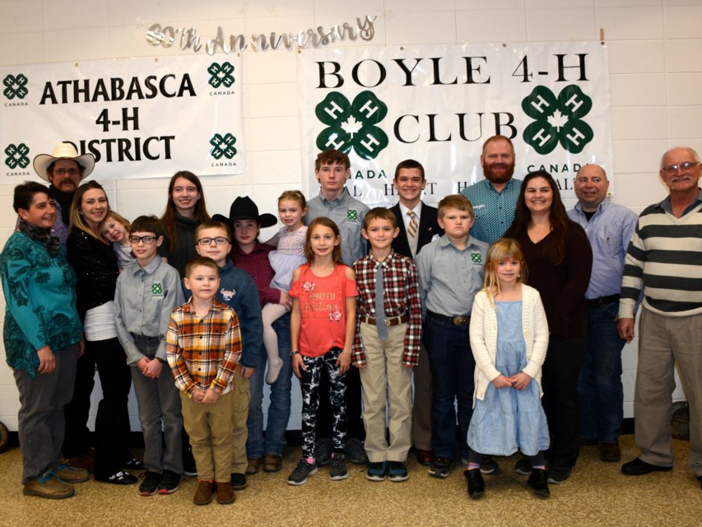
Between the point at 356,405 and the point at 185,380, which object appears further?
the point at 356,405

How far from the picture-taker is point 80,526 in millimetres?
2751

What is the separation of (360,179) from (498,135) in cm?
98

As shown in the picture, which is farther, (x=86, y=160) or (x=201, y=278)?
(x=86, y=160)

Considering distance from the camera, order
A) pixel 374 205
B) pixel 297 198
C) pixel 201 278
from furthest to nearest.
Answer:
pixel 374 205 → pixel 297 198 → pixel 201 278

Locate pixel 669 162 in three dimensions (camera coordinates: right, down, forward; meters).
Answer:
(1.65, -0.52, 2.89)

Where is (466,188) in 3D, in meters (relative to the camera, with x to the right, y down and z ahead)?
(0.73, -0.47, 3.55)

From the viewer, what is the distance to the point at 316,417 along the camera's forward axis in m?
3.17

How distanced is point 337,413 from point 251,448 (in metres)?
0.58

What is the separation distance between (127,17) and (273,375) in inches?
107

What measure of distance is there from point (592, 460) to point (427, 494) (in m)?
1.10

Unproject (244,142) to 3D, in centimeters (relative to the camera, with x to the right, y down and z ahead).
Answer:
(-75, -85, 399)

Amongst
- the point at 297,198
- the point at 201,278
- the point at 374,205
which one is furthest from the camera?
the point at 374,205

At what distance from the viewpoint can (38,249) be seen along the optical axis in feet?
9.80

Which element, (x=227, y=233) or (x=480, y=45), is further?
(x=480, y=45)

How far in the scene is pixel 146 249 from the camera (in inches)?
118

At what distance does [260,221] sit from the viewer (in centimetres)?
347

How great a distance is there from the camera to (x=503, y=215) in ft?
11.1

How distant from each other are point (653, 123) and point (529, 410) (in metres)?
2.39

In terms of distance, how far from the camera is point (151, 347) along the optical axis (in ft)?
9.87

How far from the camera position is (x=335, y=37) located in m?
3.94

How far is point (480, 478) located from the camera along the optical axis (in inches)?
113

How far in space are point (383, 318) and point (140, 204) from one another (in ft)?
6.86
